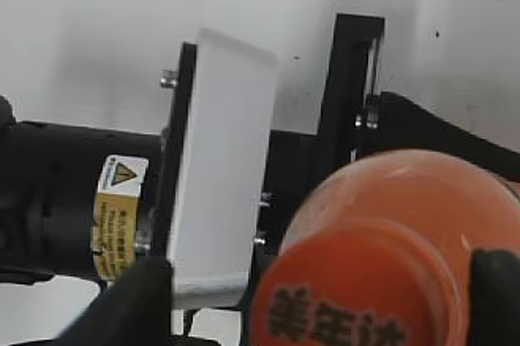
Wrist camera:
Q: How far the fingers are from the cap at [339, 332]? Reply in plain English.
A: The gap from the gripper tips to the cap at [339, 332] is around 8 millimeters.
